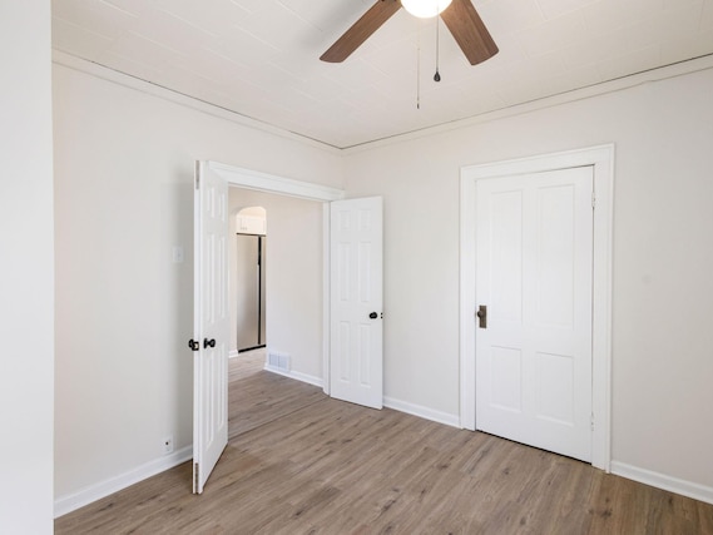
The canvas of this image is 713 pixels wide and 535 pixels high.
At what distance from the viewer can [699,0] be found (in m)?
1.66

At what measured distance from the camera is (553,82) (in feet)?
8.06

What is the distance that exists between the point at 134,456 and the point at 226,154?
2300 mm

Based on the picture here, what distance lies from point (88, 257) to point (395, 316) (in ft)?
8.25

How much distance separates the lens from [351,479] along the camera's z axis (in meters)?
2.49

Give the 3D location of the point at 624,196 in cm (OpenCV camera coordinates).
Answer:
(184, -49, 242)

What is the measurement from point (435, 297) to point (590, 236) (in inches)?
53.1

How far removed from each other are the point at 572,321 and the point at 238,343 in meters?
4.82

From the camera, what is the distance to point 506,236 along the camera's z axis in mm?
2933

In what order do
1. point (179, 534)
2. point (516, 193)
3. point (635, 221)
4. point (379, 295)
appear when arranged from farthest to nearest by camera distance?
1. point (379, 295)
2. point (516, 193)
3. point (635, 221)
4. point (179, 534)

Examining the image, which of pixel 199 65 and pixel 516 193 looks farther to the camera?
pixel 516 193

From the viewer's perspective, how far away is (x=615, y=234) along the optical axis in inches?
96.4

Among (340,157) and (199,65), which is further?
(340,157)

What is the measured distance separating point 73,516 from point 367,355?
238 centimetres

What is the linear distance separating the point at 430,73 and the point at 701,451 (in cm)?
293

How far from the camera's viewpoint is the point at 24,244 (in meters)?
1.45

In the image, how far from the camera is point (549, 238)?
273 cm

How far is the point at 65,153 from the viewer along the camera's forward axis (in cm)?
224

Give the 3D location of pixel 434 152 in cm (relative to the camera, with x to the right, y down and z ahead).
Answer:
(73, -107, 336)

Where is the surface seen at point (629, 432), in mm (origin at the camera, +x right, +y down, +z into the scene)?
(1869, 1129, 2410)

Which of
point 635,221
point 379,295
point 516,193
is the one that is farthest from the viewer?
point 379,295

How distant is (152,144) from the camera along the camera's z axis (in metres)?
2.60
